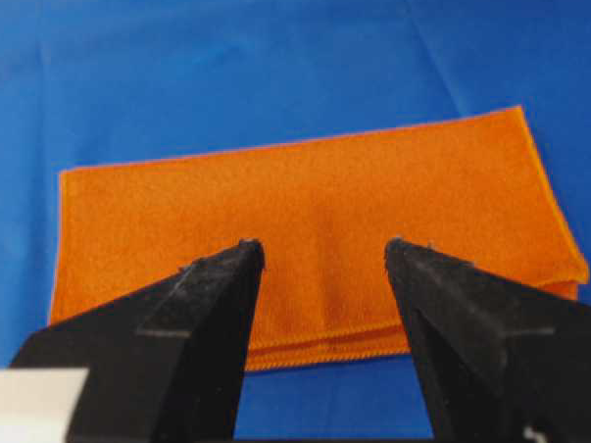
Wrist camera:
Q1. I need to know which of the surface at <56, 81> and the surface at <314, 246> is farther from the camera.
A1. surface at <56, 81>

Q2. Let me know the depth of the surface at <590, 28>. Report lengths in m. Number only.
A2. 0.453

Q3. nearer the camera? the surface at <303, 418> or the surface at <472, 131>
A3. surface at <303, 418>

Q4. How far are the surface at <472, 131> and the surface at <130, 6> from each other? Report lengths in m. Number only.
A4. 0.275

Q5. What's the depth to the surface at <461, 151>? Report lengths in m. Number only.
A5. 0.380

